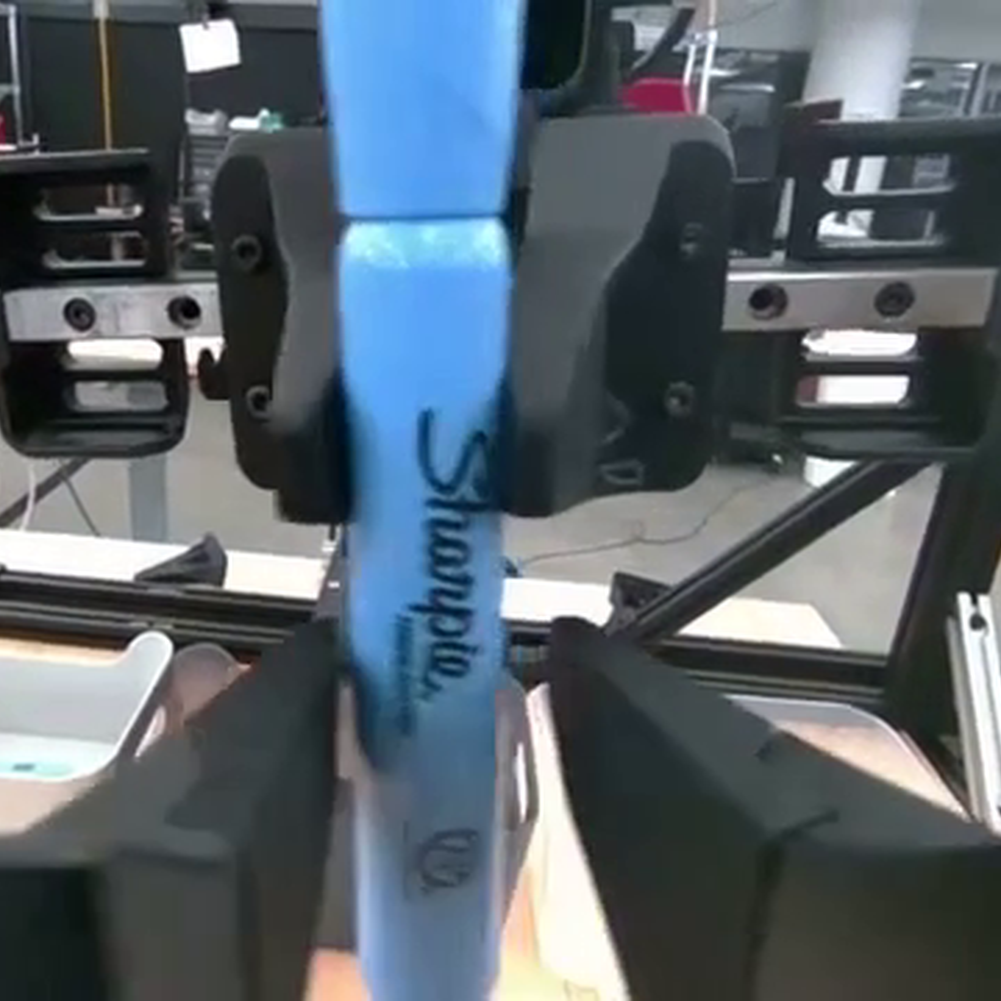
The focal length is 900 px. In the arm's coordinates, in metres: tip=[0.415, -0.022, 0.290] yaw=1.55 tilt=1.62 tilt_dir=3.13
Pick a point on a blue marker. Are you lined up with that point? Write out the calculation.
Blue marker: pixel (421, 54)
Where the gripper would land if it went straight down: (451, 665)
Offset right in the picture ~ -0.012 m
Offset up in the picture ~ -0.015 m, ignoring height (the point only appears above the landing spot because of the viewpoint)
Picture right, in the arm's axes = (cos(yaw), sin(yaw)) = (cos(1.55), sin(1.55)) = (0.021, 1.000)
Picture up, in the arm's axes = (-sin(yaw), cos(yaw)) = (-1.000, 0.021)
Move = offset right * picture right + offset up * picture up = -0.012 * (0.021, 1.000) + (-0.015) * (-1.000, 0.021) = (0.015, -0.012) m
Goal = tip + move = (0.415, -0.022) + (0.015, -0.012) = (0.430, -0.034) m
Length of the move = sqrt(0.015**2 + (-0.012)**2) = 0.019 m
Lined up (within 0.02 m)? 0.019 < 0.02, so yes
